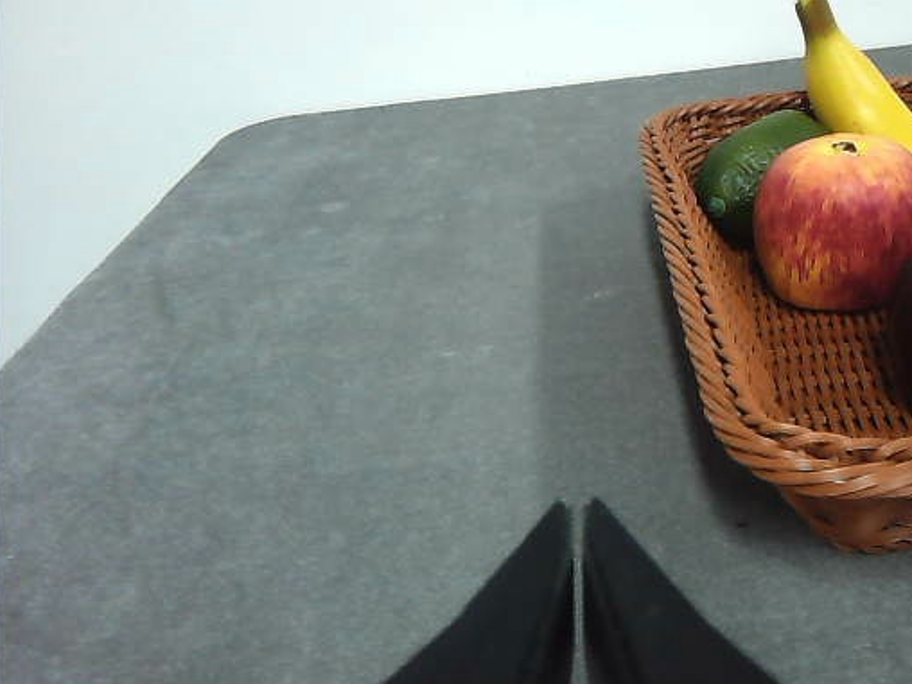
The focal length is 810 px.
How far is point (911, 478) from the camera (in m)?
0.204
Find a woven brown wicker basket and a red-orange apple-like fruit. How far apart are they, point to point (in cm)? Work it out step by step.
Woven brown wicker basket: at (794, 383), depth ≈ 31.5 cm
Red-orange apple-like fruit: at (842, 201), depth ≈ 31.4 cm
Difference across the image ≈ 7.2 cm
Depth difference = 31.5 - 31.4 = 0.1 cm
Straight-line distance = √(difference across the image² + depth difference²) = √(7.2² + 0.1²) = 7.2 cm
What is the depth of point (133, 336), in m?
0.417
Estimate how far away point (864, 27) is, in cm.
70.4
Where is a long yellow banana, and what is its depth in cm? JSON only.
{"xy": [855, 99], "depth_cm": 39.2}
